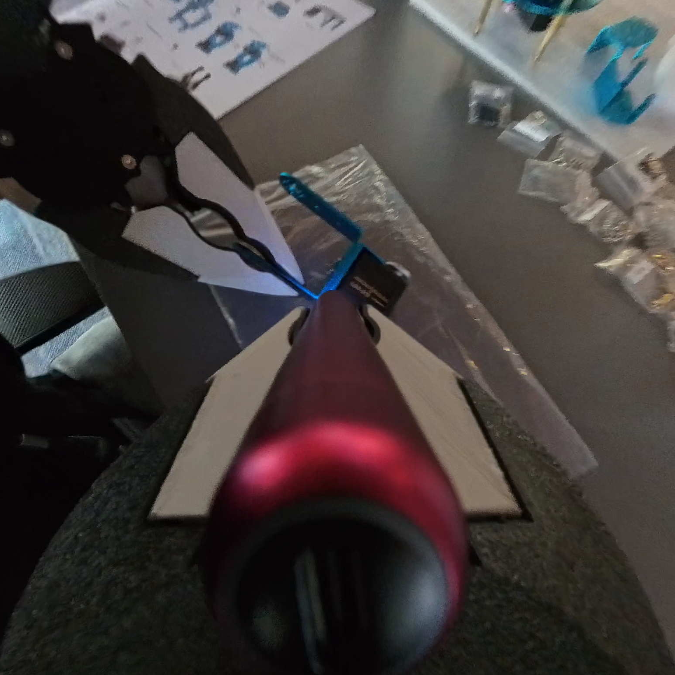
Q: Nearer to camera: the spot at x=325, y=632, or the spot at x=562, y=367?
A: the spot at x=325, y=632
Q: Nearer to camera: the spot at x=67, y=413, or the spot at x=668, y=598?
A: the spot at x=668, y=598
Q: Nearer to camera: the spot at x=623, y=233, or the spot at x=314, y=368?
A: the spot at x=314, y=368
Q: Estimate how far the spot at x=325, y=632 lies from the spot at x=67, y=413 in the physical scene. Spell it out.
A: three hundred eight millimetres
